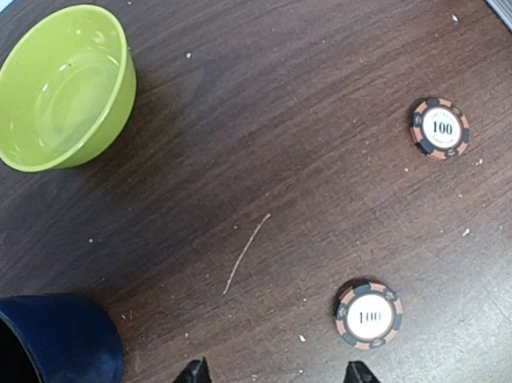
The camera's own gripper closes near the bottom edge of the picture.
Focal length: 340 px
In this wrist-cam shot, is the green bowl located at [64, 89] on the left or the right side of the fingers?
left

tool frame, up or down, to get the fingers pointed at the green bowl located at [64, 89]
up

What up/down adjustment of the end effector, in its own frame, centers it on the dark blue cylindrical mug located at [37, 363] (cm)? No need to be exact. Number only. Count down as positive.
3

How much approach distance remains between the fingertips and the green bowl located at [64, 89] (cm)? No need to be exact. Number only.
16

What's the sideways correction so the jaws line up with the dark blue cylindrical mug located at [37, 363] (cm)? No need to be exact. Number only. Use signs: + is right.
-11

